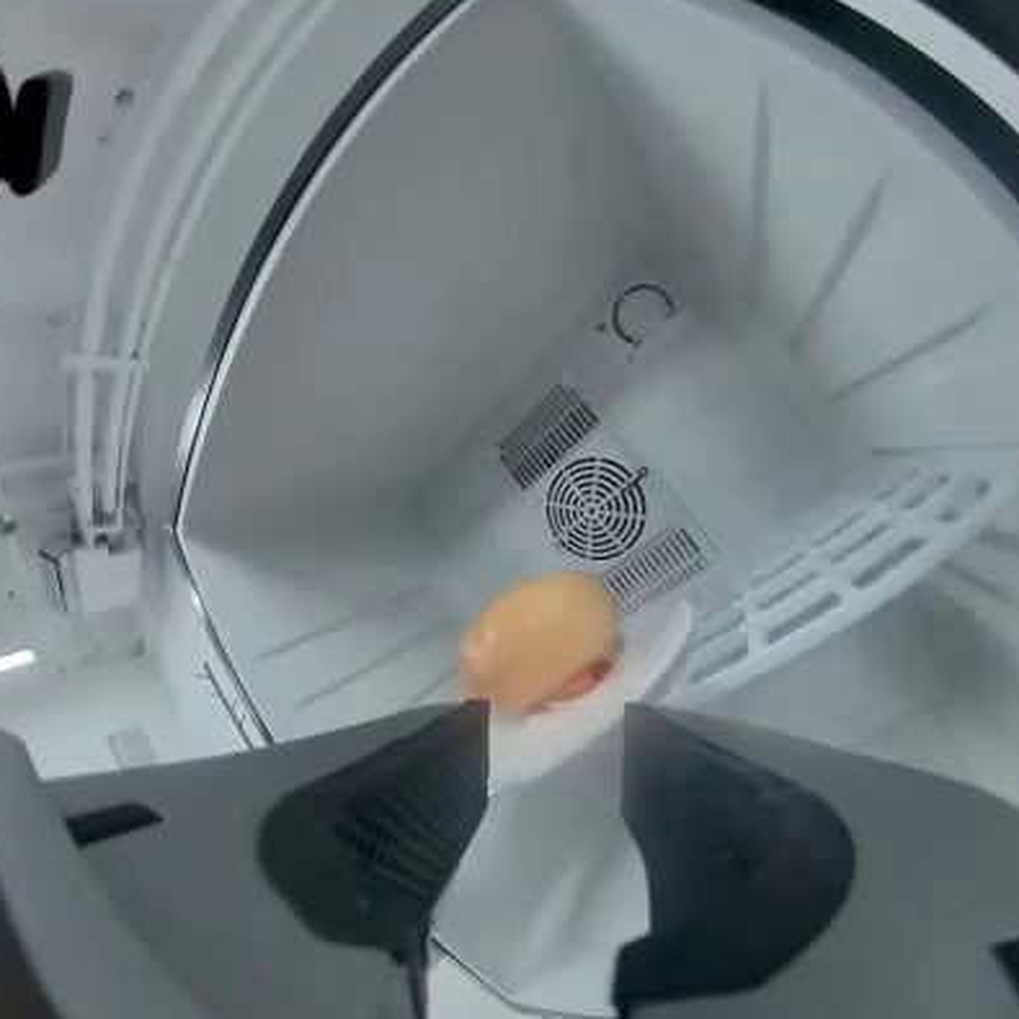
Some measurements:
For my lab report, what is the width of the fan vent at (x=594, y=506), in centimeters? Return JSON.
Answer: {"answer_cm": 8.2}
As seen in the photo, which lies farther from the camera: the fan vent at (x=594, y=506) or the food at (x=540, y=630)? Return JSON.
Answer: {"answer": "fan vent"}
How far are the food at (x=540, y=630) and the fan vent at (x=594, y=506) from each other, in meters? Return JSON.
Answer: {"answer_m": 0.160}
